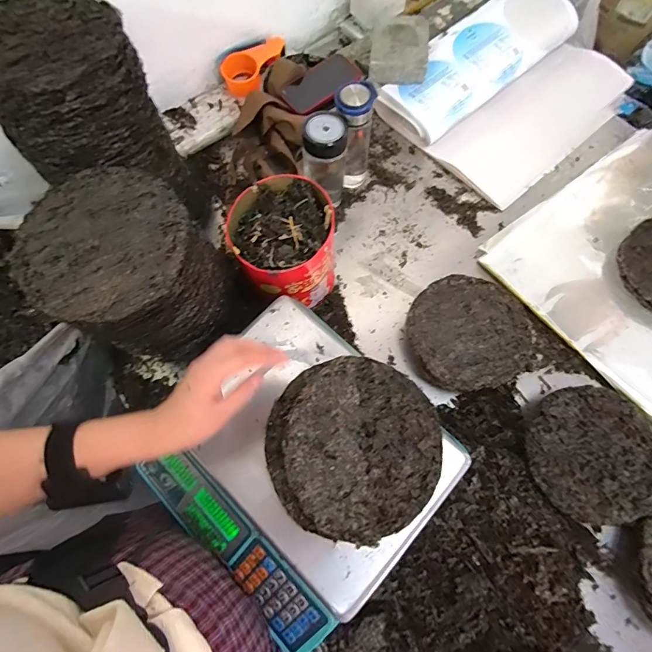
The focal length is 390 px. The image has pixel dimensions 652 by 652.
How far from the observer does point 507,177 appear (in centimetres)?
82.0

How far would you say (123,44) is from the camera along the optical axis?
1.694 feet

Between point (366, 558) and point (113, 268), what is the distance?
439mm

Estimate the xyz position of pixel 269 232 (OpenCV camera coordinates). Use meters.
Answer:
(-0.088, -0.145, 0.602)

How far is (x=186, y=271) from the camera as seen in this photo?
47.7 centimetres

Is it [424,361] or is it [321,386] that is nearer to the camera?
[321,386]

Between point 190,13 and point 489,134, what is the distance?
65.3cm

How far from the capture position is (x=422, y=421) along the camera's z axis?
0.449 metres

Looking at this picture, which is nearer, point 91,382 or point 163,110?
point 91,382

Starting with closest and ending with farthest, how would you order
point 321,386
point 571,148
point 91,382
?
1. point 321,386
2. point 91,382
3. point 571,148

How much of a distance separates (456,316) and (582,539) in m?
0.375

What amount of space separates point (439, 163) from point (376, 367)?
0.565 m

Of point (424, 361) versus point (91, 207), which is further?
point (424, 361)

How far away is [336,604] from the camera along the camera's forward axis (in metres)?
0.419

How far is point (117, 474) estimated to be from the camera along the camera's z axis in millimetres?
383

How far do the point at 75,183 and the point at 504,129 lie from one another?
839 mm

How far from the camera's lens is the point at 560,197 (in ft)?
2.574

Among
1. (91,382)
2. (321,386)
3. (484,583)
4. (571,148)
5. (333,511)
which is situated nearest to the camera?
(333,511)

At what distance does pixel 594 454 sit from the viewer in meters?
0.576

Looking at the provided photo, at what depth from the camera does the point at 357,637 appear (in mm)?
532

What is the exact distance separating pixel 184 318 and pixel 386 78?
2.231ft

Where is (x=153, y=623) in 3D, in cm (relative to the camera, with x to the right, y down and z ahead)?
(-14.0, 24.1, 31.4)

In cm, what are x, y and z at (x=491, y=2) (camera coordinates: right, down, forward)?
(39.0, -76.3, 91.4)
